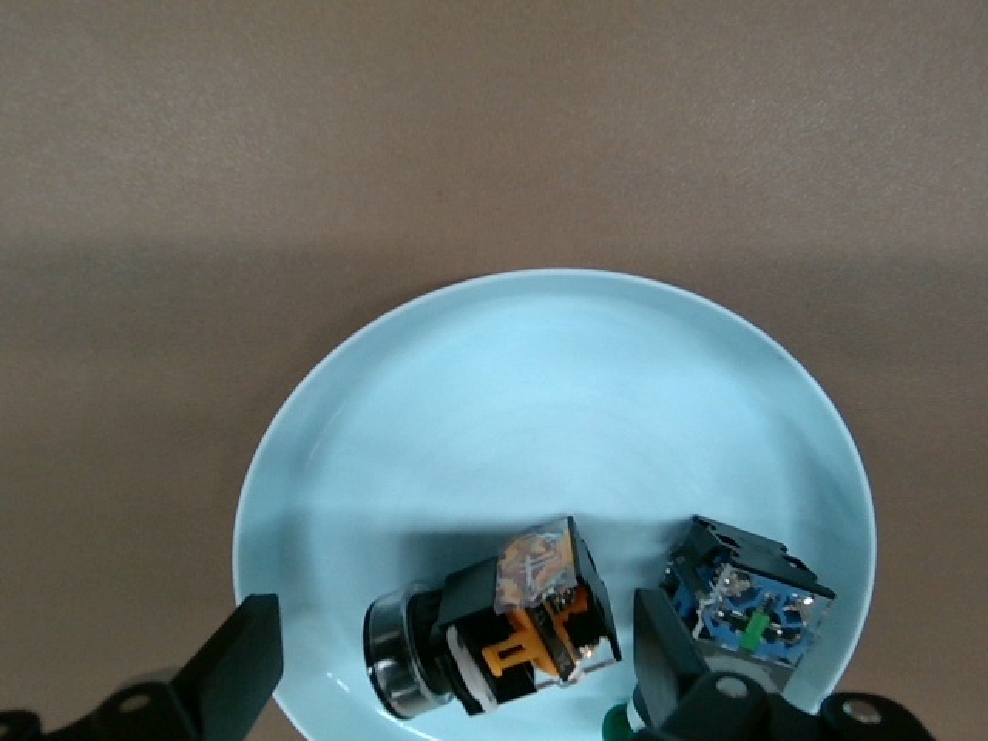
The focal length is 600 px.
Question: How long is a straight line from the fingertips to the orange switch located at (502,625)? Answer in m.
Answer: 0.014 metres.

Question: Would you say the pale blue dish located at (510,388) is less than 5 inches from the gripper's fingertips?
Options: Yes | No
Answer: Yes

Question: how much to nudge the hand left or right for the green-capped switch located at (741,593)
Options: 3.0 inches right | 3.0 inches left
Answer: 3.0 inches right

